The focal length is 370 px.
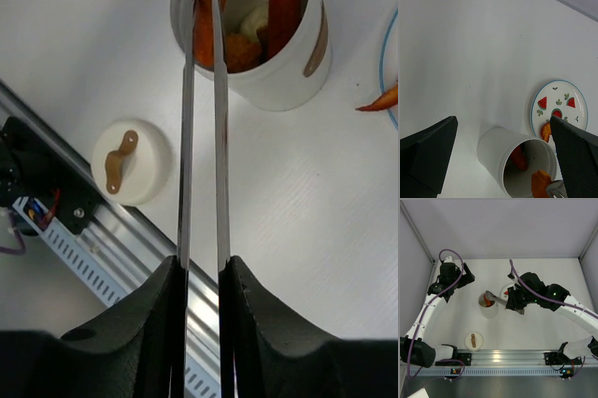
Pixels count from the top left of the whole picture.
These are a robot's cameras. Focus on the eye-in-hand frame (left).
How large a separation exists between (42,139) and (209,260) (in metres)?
0.294

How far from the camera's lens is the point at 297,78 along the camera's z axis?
11.76 inches

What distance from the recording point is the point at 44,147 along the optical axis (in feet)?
1.708

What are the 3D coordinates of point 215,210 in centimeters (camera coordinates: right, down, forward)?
(2.0, 1.4, 43.3)

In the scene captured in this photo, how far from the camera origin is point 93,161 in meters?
0.472

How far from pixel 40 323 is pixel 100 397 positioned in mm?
586

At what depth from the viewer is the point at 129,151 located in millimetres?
442

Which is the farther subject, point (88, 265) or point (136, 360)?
point (88, 265)

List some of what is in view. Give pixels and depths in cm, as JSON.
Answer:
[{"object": "round white lid", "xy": [132, 161], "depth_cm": 44.5}, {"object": "beige ball", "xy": [254, 22], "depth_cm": 34.7}]

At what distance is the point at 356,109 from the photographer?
0.362 m

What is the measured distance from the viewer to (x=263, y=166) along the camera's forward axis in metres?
0.406

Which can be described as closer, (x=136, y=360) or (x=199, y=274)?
(x=136, y=360)

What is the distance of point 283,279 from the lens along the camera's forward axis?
1.329 feet

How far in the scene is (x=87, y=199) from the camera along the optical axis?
496 mm

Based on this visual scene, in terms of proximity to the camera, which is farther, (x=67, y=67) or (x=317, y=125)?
(x=67, y=67)

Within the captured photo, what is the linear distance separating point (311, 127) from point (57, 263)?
0.401 metres

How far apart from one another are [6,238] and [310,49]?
0.521m

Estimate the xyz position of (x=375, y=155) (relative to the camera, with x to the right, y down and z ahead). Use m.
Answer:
(0.175, -0.043, 0.358)
